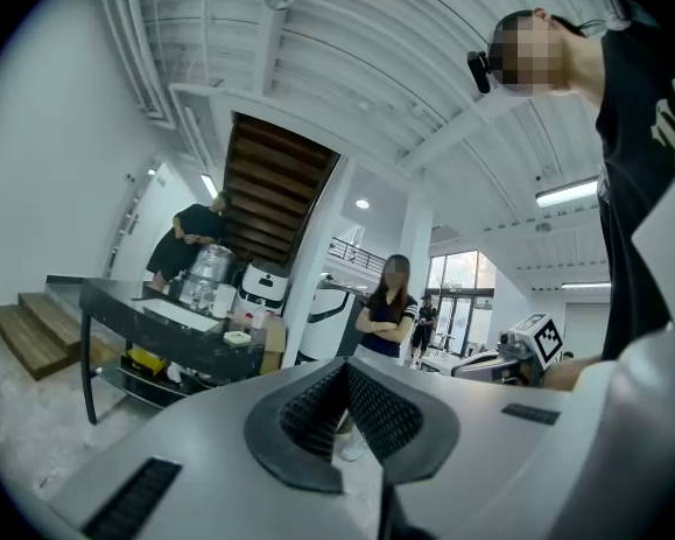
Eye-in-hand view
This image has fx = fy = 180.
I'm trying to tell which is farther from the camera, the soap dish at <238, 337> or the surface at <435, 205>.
the surface at <435, 205>

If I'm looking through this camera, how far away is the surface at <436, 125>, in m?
1.25 meters

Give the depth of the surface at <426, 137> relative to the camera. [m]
1.42 meters

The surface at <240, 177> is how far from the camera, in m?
2.16 meters

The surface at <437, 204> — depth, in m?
1.98 meters

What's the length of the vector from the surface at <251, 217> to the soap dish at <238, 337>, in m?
2.38 meters

